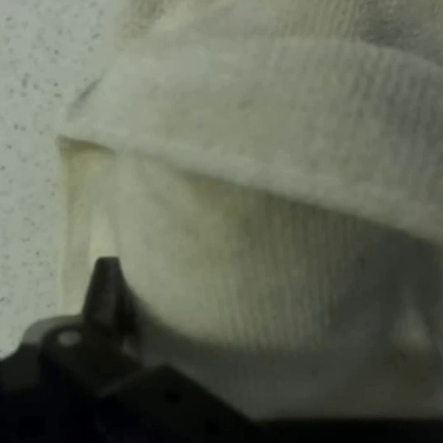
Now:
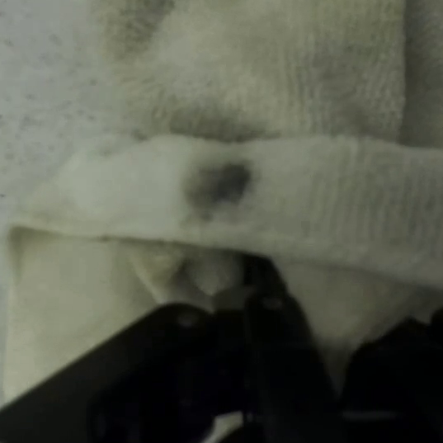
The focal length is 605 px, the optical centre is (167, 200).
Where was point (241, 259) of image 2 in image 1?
moved
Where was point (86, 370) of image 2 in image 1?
on the gripper
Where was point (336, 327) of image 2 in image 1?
on the gripper
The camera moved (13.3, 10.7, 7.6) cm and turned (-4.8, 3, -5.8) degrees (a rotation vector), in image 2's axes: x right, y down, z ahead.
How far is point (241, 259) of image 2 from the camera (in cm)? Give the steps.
Match in image 1: it moved, so can't triangulate
Depth ≈ 14.9 cm
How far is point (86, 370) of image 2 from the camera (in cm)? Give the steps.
Match in image 1: it moves with the camera, so can't triangulate
Depth ≈ 10.5 cm
